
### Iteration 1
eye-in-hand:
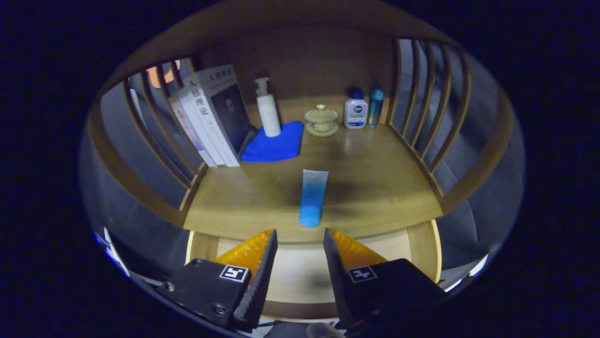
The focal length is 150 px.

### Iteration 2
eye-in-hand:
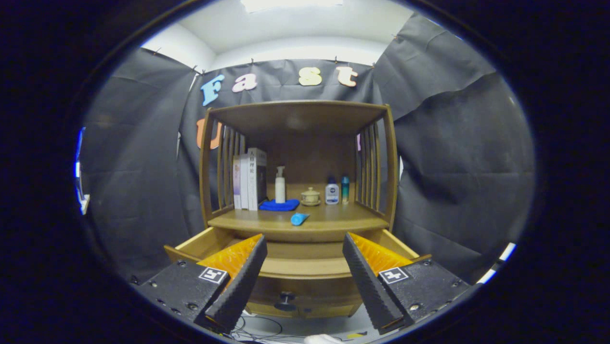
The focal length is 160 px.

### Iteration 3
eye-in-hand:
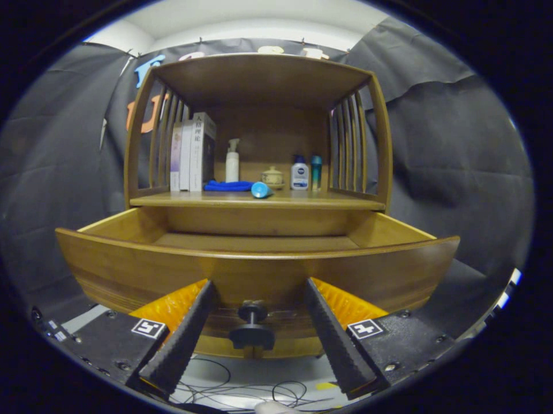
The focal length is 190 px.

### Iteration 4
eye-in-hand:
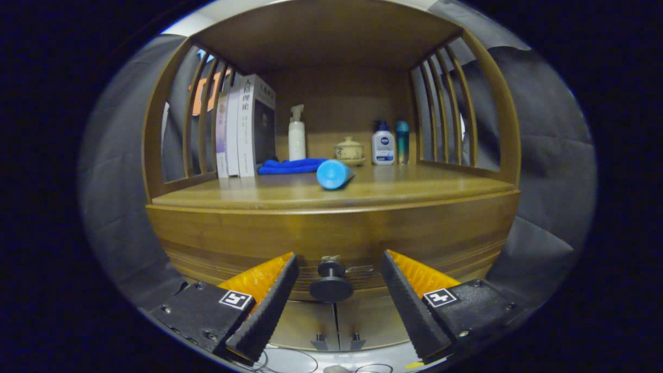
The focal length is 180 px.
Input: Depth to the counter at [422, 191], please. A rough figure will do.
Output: Around 16 centimeters
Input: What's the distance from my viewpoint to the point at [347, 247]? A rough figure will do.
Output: Around 15 centimeters
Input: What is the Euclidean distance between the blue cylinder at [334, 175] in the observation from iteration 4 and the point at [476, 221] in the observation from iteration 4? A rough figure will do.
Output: Around 18 centimeters
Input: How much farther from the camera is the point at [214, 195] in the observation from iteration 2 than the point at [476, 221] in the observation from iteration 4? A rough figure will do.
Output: 82 centimeters
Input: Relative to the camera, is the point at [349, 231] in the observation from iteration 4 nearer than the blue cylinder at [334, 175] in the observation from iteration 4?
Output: Yes
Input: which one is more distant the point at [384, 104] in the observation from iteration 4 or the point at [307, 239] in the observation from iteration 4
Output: The point at [384, 104] in the observation from iteration 4
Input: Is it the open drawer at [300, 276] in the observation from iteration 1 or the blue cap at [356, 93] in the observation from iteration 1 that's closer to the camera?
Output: The open drawer
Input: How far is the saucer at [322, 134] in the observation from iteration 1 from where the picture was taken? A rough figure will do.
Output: Around 37 centimeters
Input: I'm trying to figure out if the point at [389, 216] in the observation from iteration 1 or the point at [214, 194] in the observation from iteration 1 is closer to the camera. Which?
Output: The point at [389, 216] in the observation from iteration 1
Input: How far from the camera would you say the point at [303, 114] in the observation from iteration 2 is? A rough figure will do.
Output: Around 46 centimeters
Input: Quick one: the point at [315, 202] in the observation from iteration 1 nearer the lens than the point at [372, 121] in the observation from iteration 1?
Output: Yes
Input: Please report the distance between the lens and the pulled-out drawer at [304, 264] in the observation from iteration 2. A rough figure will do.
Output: Around 35 centimeters
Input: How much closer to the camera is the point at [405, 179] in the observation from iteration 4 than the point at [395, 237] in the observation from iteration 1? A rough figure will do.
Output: 4 centimeters
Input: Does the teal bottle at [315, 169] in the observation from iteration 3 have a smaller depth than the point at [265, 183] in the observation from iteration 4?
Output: No
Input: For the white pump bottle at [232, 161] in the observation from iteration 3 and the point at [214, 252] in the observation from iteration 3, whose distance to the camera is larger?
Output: The white pump bottle at [232, 161] in the observation from iteration 3
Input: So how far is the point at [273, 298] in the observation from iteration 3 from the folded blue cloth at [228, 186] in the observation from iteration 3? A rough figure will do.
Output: Around 42 centimeters
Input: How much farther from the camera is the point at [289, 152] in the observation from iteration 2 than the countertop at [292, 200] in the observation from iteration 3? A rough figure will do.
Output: 37 centimeters
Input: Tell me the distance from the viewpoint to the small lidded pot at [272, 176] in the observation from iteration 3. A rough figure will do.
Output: Around 58 centimeters
